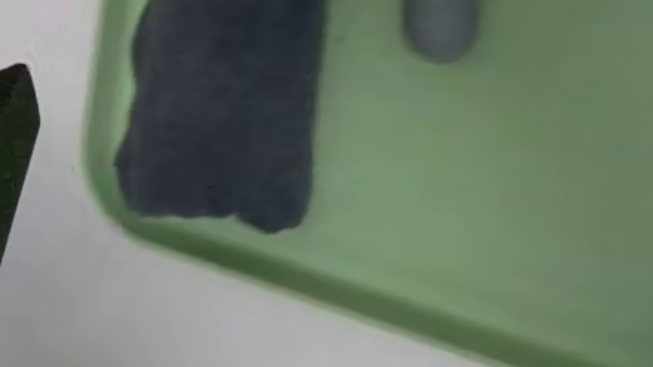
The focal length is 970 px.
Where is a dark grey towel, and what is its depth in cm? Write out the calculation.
Location: (229, 39)
Edges: (140, 22), (321, 40)
Size in pixels = √((321 − 140)² + (40 − 22)²) = 182 px
Actual size ≈ 5.6 cm
Depth = focal length × actual size ÷ size in pixels = 970 × 5.6 ÷ 182 = 29.8 cm
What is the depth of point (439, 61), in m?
0.302
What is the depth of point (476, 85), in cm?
30.1
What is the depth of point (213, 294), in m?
0.351
